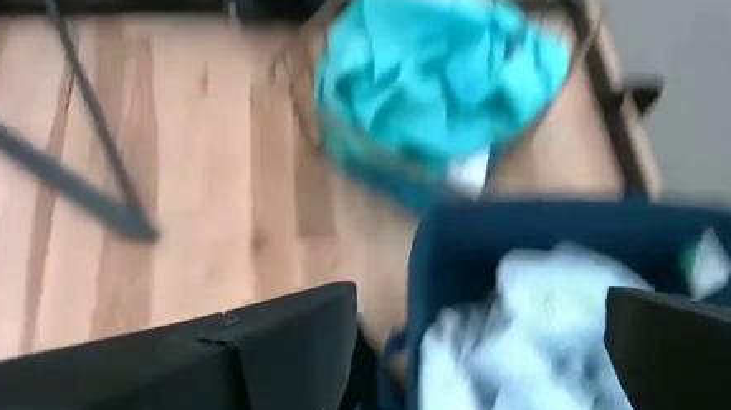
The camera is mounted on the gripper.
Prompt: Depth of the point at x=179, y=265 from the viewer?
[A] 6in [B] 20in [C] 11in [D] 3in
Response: B

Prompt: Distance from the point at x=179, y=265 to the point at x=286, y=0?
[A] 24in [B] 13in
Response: B

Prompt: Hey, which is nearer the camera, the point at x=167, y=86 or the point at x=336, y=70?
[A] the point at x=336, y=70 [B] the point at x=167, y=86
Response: A

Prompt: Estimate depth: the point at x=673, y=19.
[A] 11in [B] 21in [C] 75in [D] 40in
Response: C

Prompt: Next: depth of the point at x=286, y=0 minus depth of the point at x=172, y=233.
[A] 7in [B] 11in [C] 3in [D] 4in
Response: D

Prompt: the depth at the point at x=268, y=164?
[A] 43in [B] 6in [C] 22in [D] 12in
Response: C

